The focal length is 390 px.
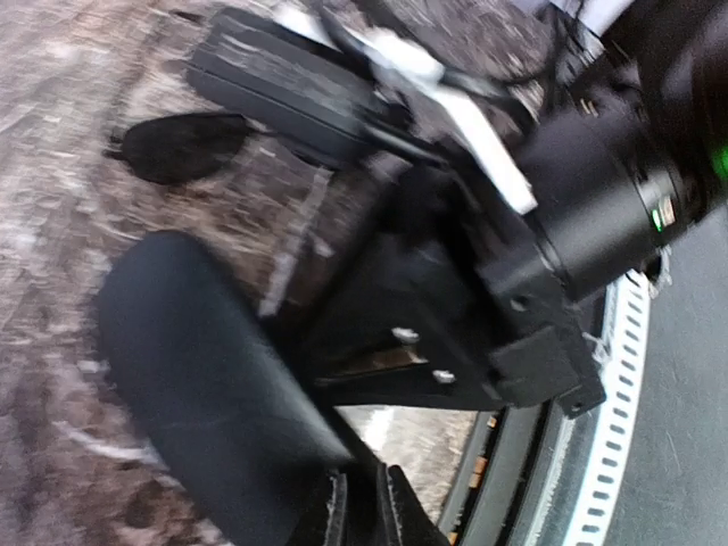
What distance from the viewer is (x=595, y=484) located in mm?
181

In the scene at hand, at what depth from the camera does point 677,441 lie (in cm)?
20.7

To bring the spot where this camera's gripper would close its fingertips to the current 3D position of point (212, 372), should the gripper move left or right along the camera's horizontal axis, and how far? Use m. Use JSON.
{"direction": "left", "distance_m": 0.042}

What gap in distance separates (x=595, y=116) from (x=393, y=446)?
15.3cm

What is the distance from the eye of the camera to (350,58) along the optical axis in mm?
81

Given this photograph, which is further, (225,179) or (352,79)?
(225,179)

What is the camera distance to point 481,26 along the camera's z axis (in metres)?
0.288

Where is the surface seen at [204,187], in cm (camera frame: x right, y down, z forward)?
(-7.4, -4.3, 18.0)

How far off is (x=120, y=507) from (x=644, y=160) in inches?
8.89

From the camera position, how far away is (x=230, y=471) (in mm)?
101

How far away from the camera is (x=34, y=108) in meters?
0.166

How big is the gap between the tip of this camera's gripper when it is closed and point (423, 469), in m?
0.087

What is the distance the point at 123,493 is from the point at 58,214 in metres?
0.136

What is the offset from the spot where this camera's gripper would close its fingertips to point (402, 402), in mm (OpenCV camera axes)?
(14, -10, 37)

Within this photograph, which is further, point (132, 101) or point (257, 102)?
point (132, 101)

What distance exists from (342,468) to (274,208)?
0.431 ft

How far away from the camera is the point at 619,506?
7.07 inches

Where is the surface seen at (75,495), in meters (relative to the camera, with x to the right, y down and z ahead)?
(-0.122, 0.097, 0.122)

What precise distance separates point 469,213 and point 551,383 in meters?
0.054

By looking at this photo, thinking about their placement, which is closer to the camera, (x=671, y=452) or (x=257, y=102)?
(x=257, y=102)

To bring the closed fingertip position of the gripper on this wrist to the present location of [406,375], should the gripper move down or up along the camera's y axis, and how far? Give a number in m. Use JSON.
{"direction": "up", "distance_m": 0.021}

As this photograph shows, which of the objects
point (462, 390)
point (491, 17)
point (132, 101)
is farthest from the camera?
point (491, 17)

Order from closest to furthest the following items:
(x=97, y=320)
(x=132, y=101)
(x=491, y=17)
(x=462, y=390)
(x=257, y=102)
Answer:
(x=257, y=102)
(x=462, y=390)
(x=97, y=320)
(x=132, y=101)
(x=491, y=17)

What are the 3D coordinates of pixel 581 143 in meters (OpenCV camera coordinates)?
(0.062, -0.036, 0.090)

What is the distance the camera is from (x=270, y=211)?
0.608 ft

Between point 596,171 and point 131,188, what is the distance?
19.4 centimetres

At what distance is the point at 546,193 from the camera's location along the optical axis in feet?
0.303
